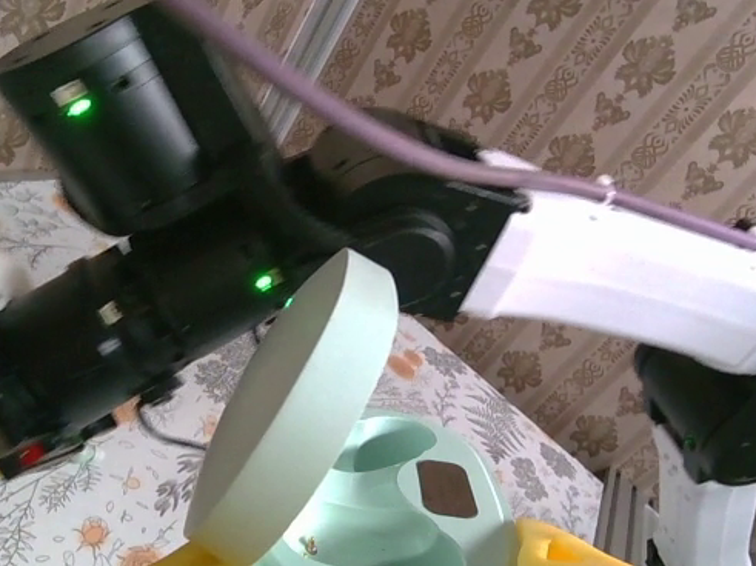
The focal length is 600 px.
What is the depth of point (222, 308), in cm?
22.6
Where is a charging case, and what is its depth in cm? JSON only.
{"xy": [365, 522], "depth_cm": 8.4}
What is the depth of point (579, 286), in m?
0.258
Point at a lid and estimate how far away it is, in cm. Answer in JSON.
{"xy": [307, 386], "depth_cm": 6.9}
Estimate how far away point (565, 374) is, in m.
0.861
